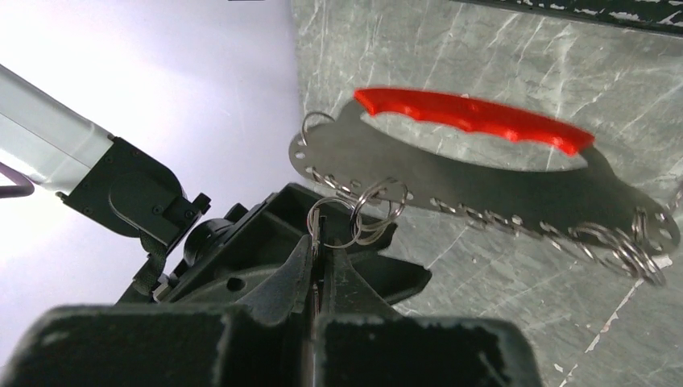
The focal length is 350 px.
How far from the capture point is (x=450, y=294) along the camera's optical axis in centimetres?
40.7

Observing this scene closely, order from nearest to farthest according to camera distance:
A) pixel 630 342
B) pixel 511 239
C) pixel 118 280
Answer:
1. pixel 630 342
2. pixel 511 239
3. pixel 118 280

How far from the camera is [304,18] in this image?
561mm

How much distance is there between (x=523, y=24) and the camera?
238 millimetres

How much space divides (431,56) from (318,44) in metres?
0.263

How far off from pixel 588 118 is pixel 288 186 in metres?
0.192

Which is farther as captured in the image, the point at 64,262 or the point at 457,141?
the point at 64,262

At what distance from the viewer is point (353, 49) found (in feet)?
1.475

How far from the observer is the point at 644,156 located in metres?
0.196

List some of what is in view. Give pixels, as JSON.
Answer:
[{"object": "bright red grip", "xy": [475, 121]}, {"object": "split ring", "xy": [334, 226]}]

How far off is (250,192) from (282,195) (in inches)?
25.55

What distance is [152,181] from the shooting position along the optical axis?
0.804 ft

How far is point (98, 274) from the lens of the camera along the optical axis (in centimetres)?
74.9

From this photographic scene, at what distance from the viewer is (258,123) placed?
0.741 meters

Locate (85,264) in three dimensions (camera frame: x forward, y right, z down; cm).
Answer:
(72.4, -53.6, 14.5)

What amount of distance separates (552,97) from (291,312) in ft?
0.803

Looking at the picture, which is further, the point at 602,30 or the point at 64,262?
the point at 64,262

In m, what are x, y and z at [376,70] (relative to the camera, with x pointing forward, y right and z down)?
(0.415, 0.043, -0.149)
